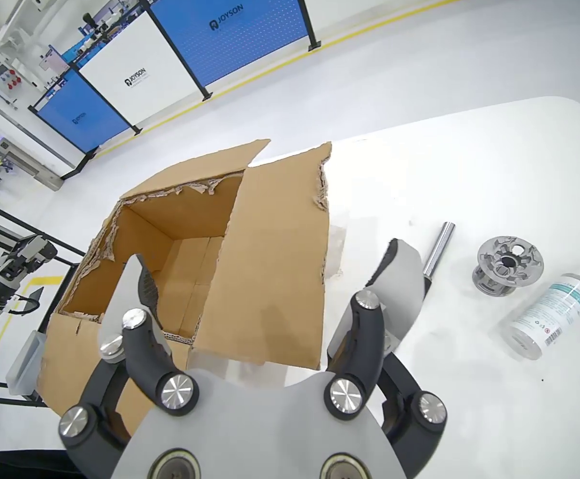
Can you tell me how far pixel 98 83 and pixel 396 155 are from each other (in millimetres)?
3989

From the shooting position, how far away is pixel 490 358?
9.78 inches

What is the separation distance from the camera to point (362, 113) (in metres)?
1.566

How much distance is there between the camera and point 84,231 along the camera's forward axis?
7.361ft

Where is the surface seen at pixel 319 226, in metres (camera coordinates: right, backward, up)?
(0.024, -0.209, 0.011)

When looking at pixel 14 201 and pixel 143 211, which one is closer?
pixel 143 211

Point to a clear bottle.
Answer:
(548, 316)

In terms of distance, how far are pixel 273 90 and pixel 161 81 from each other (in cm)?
159.8

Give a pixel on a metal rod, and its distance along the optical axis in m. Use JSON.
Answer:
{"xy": [438, 248], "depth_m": 0.319}

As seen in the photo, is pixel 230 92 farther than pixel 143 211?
Yes

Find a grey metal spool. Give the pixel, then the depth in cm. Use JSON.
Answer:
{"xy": [509, 266], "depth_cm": 23.7}

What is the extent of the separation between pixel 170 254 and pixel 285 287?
1.391 ft

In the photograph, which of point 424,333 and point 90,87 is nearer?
point 424,333

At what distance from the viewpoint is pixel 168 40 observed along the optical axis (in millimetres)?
2287

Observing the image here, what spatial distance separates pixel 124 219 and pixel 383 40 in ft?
8.281

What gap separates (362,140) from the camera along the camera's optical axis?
1.581ft

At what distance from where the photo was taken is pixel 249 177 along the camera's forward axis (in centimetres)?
29.8

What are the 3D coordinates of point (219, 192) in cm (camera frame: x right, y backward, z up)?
(-11.7, -36.1, 7.5)

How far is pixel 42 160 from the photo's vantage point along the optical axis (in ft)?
10.647

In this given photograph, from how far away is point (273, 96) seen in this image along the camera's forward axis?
216.7cm
